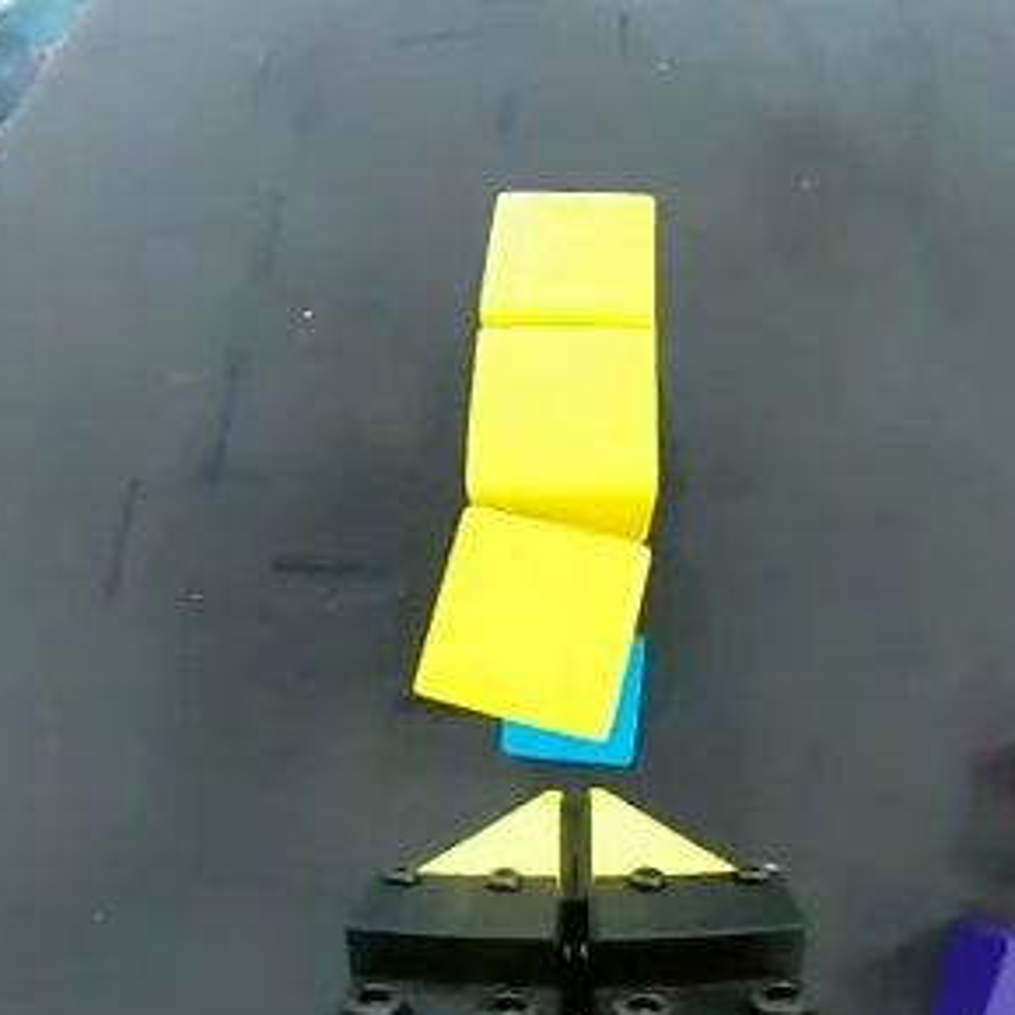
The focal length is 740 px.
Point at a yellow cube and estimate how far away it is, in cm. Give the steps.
Position in the image: (533, 617)
Edge pixels: (438, 598), (632, 647)
Size in pixels = √((632 − 438)² + (647 − 598)²) = 200 px
Actual size ≈ 3.0 cm
Depth = focal length × actual size / size in pixels = 740 × 3.0 / 200 = 11.1 cm
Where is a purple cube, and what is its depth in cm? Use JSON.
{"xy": [1009, 978], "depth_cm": 13.7}
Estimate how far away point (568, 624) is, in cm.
10.9
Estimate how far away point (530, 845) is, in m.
0.10
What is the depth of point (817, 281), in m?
0.23
